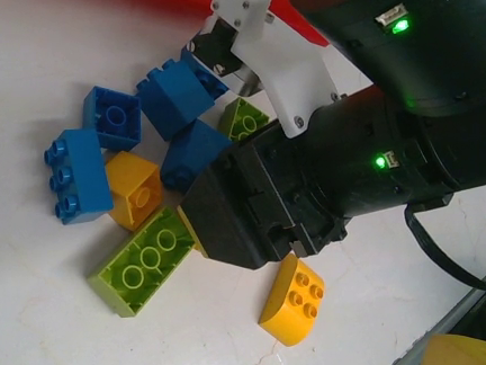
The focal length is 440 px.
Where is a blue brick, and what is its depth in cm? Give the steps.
Location: (74, 159)
Opposite edges: (49, 181), (104, 169)
Apparent span = sqrt((104 - 49)^2 + (181 - 169)^2) = 56 px
True span ≈ 3.3 cm
Distance from the camera = focal length * true span / apparent span = 440 * 3.3 / 56 = 25.9 cm
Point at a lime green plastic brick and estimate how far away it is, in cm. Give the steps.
Location: (127, 281)
Opposite edges: (127, 244), (164, 282)
Apparent span = sqrt((164 - 127)^2 + (282 - 244)^2) = 53 px
True span ≈ 3.1 cm
Distance from the camera = focal length * true span / apparent span = 440 * 3.1 / 53 = 25.7 cm
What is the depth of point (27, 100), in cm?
26.7
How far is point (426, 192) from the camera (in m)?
0.177
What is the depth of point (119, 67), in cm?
31.1
